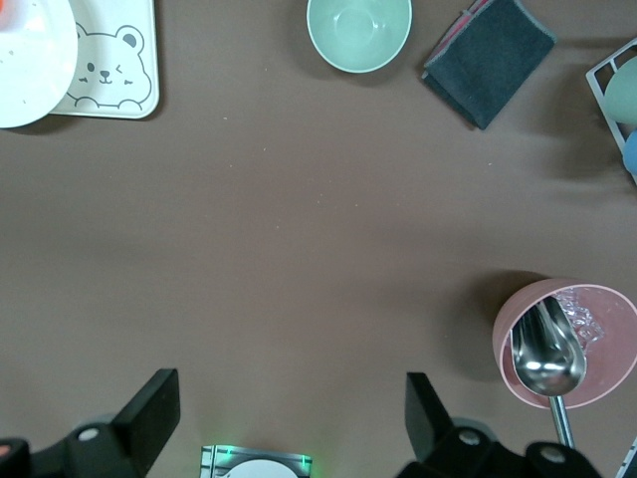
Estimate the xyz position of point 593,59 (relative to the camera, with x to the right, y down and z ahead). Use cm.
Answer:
(35.7, -23.7, 49.9)

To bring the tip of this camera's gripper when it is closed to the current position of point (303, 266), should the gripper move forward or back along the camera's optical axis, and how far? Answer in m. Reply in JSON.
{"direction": "forward", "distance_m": 0.412}

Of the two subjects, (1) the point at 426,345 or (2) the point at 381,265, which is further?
(1) the point at 426,345

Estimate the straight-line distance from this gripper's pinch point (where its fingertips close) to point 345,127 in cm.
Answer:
41.6

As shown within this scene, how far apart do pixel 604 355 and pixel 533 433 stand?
205 mm

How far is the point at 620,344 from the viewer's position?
55.5cm

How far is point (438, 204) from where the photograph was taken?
55.2cm

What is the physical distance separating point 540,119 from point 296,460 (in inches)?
26.56

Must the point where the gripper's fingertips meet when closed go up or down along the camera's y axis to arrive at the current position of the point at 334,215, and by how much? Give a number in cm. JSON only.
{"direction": "up", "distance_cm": 9.6}

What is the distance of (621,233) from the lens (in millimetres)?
569

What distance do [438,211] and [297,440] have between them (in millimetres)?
458

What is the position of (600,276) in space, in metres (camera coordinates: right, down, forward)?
(0.432, 0.055, 0.589)

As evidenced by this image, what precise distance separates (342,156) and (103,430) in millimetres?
463

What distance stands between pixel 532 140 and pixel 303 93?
32.2 centimetres

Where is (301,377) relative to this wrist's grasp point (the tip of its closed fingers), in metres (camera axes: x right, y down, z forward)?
(-0.022, 0.166, 0.468)

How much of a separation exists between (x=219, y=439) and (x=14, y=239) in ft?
1.484

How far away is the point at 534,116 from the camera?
519 mm

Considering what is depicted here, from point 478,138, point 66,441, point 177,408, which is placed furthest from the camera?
point 478,138

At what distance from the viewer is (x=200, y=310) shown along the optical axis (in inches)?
23.30

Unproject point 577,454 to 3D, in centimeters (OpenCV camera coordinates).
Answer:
(6.6, 5.5, 9.8)

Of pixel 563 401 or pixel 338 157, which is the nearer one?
pixel 338 157

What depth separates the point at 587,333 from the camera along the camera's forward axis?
577mm

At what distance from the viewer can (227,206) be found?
54.7cm

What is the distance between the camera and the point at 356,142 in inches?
20.66

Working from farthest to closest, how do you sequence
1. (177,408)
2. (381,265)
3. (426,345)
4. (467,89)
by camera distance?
(426,345) → (381,265) → (467,89) → (177,408)

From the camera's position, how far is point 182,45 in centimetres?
48.5

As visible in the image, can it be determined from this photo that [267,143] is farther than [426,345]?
No
